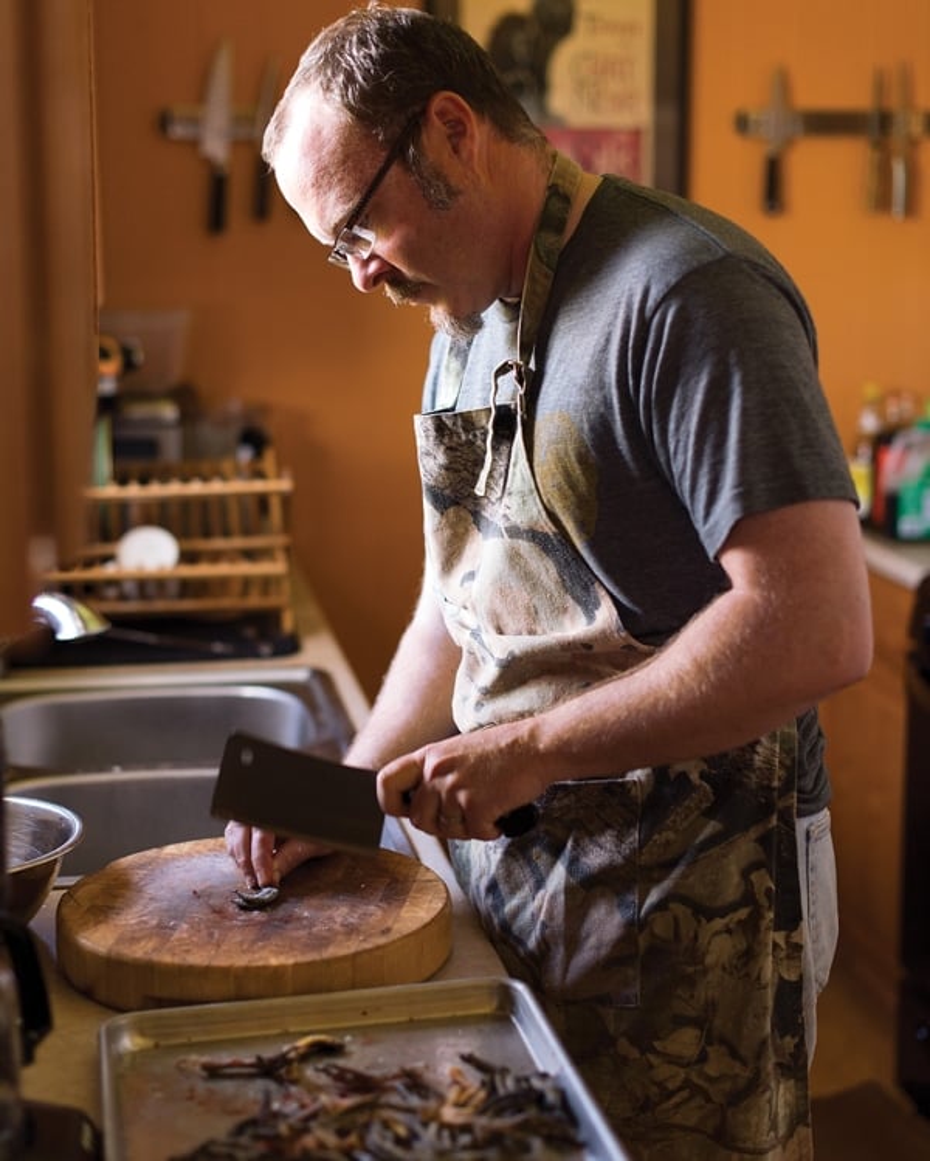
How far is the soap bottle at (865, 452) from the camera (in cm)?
321.7
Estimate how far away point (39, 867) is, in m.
1.323
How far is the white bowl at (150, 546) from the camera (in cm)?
245.7
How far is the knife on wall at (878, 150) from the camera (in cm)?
318.9
